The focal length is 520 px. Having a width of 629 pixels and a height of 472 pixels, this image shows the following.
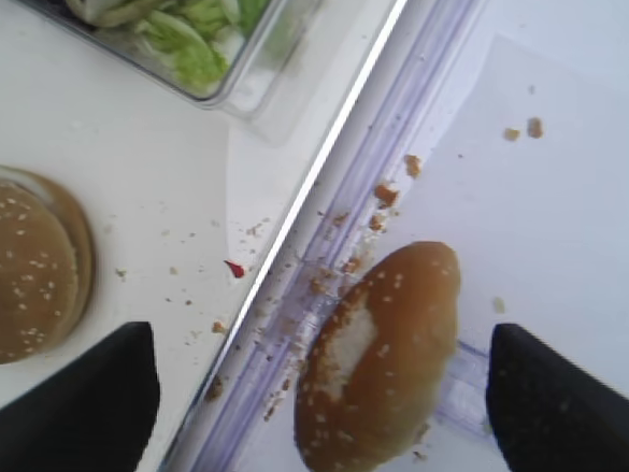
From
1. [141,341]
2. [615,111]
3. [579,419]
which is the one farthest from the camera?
[615,111]

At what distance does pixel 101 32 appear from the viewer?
0.241 m

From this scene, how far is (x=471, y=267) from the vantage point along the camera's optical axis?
0.226m

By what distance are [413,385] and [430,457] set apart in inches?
4.02

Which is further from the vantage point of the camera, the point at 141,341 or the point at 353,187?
the point at 353,187

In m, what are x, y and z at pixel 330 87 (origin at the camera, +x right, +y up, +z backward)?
(0.007, 0.068, -0.237)

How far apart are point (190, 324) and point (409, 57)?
0.518 ft

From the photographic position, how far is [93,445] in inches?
3.61

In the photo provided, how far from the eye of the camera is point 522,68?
0.223 meters

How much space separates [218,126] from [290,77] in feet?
0.134

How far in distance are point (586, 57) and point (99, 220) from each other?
232 millimetres

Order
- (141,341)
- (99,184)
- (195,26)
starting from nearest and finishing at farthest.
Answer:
(141,341) < (195,26) < (99,184)

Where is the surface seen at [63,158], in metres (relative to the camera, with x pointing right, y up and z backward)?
(-0.124, 0.038, -0.263)

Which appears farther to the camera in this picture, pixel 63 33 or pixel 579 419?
pixel 63 33

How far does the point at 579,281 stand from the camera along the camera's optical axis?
8.58 inches

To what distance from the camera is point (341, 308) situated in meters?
0.181

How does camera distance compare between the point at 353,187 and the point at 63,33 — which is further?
the point at 63,33

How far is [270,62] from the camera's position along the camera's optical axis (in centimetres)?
23.4

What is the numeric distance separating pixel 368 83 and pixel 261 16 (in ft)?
0.201

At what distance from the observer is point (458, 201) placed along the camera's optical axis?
22.8 centimetres

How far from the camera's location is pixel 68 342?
10.26 inches

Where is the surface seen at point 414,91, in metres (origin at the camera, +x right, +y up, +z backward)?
(0.044, 0.064, -0.231)
